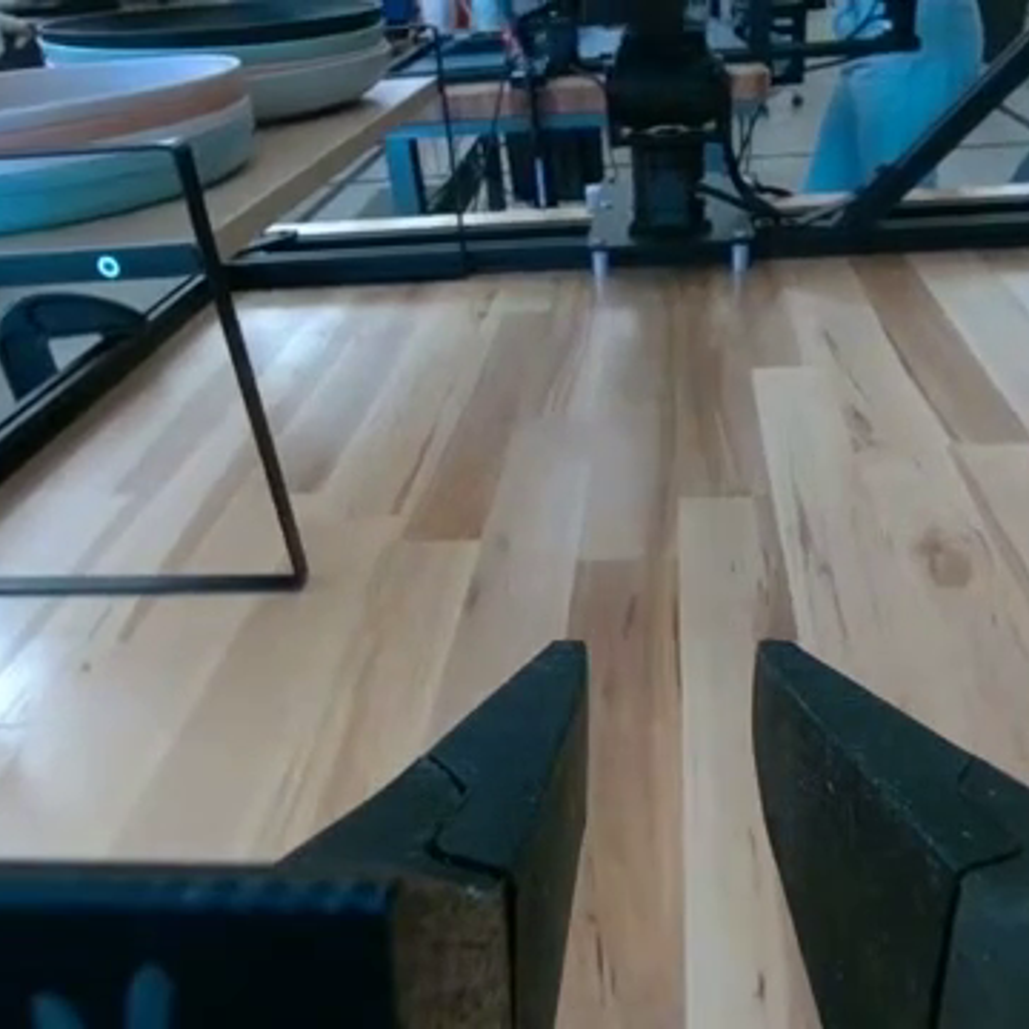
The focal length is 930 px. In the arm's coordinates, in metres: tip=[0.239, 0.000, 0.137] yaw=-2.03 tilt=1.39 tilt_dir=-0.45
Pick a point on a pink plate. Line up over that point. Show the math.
Pink plate: pixel (187, 110)
Where the gripper would land: below the image
Error right in the image ≈ -0.173 m
Error up in the image ≈ 0.320 m
Image right, in the arm's axes = (cos(yaw), sin(yaw)) = (cos(-2.03), sin(-2.03)) = (-0.443, -0.896)
Image up, in the arm's axes = (-sin(yaw), cos(yaw)) = (0.896, -0.443)
Move = error right · image right + error up · image up = -0.173 · (-0.443, -0.896) + 0.320 · (0.896, -0.443) = (0.363, 0.013) m
New position = tip + move = (0.239, 0.000) + (0.363, 0.013) = (0.602, 0.013) m
Distance to move = √(0.363² + 0.013²) = 0.363 m
Already lined up (within 0.02 m)? 0.363 ≥ 0.02, so no
